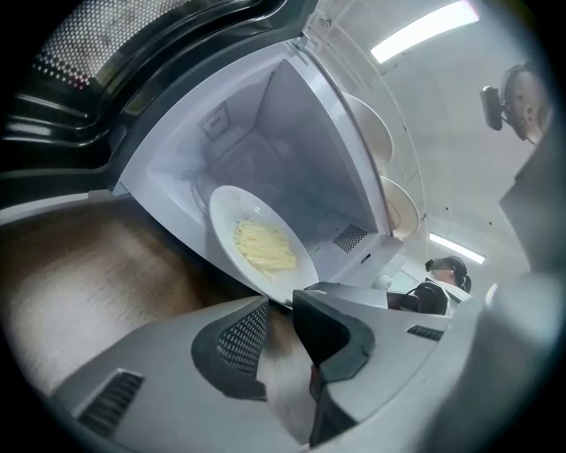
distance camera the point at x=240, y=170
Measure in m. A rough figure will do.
Approximately 0.35 metres.
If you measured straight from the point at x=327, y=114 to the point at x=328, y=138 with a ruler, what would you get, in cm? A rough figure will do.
3 centimetres or so.
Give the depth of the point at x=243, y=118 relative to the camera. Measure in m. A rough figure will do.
About 0.22 metres.
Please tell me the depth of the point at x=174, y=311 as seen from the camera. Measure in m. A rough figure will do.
0.08 metres from the camera.
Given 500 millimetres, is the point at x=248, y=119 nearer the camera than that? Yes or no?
yes
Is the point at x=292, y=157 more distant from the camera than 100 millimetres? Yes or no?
yes
